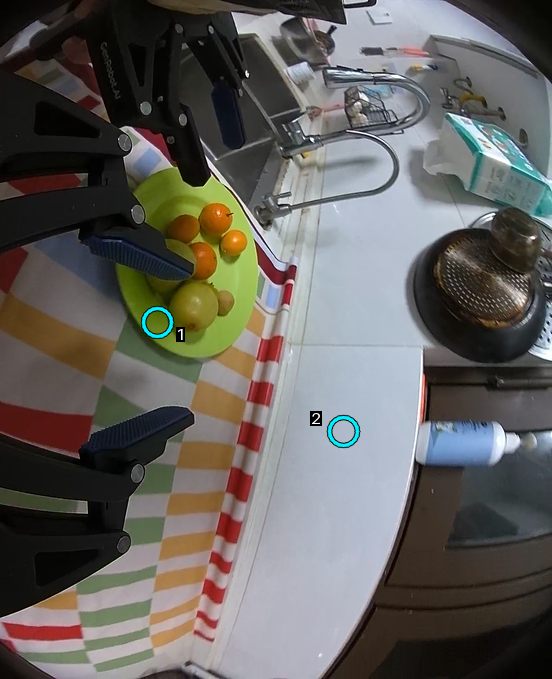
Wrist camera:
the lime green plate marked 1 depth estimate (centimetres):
23
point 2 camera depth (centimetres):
32
